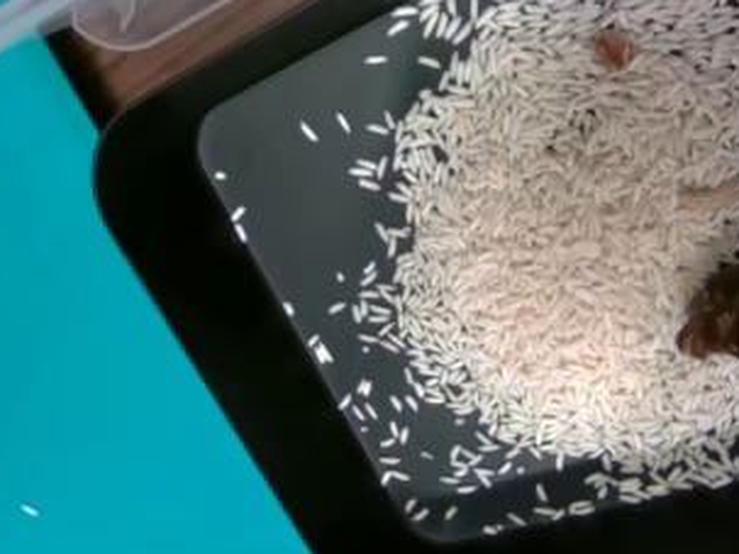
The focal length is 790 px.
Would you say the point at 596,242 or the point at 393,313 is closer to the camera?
the point at 596,242

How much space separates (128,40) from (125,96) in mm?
22

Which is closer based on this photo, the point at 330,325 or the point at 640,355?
the point at 640,355

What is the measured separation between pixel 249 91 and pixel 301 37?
22 millimetres

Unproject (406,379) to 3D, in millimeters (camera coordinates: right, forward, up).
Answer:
(11, 250, -32)

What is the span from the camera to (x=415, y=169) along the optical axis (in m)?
0.221

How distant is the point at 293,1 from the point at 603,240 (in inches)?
4.11

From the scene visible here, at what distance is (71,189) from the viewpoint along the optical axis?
253 millimetres

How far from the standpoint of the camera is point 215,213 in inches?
9.48

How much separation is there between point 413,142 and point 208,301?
7.5 cm

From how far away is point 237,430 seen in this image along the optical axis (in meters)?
0.230

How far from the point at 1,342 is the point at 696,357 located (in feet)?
0.771

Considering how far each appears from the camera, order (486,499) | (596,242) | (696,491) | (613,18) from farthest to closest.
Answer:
(486,499)
(696,491)
(596,242)
(613,18)

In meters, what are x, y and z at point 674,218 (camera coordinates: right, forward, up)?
(0.079, 0.207, 0.015)

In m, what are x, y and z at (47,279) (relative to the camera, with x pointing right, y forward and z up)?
(-0.111, 0.269, -0.001)

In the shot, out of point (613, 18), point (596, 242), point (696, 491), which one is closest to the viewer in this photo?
point (613, 18)

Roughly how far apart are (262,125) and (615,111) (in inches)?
3.79

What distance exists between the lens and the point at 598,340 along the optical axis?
226 millimetres

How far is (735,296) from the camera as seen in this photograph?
0.206 meters

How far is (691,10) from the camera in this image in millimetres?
189

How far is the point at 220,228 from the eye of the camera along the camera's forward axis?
0.242 m

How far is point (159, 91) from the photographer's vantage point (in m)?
0.199

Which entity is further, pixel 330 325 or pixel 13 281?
pixel 13 281
